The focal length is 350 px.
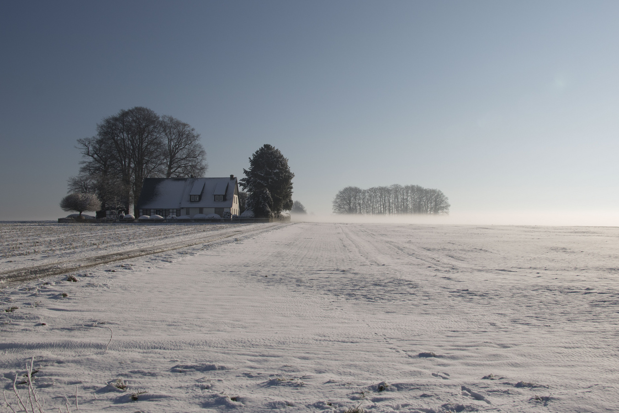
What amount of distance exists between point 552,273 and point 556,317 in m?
4.87

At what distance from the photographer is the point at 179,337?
4.33m

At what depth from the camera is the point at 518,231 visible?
2999cm

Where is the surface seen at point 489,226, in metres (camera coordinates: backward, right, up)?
(-42.30, 21.44, -2.35)

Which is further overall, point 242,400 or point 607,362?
point 607,362

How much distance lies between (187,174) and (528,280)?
5407 centimetres

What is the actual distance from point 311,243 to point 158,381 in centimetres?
1530

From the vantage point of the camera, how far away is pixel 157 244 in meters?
16.3

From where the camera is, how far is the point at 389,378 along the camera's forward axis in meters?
3.27

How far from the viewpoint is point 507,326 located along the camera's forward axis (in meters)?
4.97

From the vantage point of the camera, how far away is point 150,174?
173 ft

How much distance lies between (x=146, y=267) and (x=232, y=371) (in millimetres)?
7246

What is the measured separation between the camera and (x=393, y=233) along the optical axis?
27.6 metres

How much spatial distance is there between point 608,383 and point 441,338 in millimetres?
1639

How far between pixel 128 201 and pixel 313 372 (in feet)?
181

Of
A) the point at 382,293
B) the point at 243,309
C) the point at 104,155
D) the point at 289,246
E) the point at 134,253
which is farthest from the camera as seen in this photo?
the point at 104,155

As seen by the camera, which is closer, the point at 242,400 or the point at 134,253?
the point at 242,400

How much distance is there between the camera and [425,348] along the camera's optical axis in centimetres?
408

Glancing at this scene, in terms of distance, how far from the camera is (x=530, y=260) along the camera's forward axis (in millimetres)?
12160

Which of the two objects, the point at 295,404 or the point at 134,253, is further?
the point at 134,253

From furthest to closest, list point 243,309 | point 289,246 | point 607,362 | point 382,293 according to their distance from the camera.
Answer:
point 289,246 > point 382,293 > point 243,309 > point 607,362

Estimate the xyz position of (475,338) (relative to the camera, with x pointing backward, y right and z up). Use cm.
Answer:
(-448, 208, -165)

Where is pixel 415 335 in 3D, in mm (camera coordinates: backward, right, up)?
(-4583, 1351, -1658)
